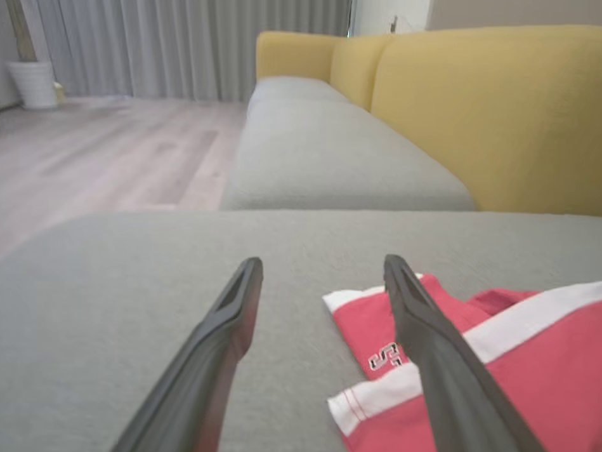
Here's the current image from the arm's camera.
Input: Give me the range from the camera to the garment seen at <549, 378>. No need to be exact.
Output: The garment seen at <549, 378> is at a depth of 7 inches.
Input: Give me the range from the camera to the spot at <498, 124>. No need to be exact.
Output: The spot at <498, 124> is at a depth of 26 inches.
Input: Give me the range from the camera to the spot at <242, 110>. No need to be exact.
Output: The spot at <242, 110> is at a depth of 125 inches.
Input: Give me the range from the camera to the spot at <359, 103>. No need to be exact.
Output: The spot at <359, 103> is at a depth of 67 inches.
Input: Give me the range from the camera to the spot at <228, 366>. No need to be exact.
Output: The spot at <228, 366> is at a depth of 3 inches.
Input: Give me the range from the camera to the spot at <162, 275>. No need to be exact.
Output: The spot at <162, 275> is at a depth of 13 inches.
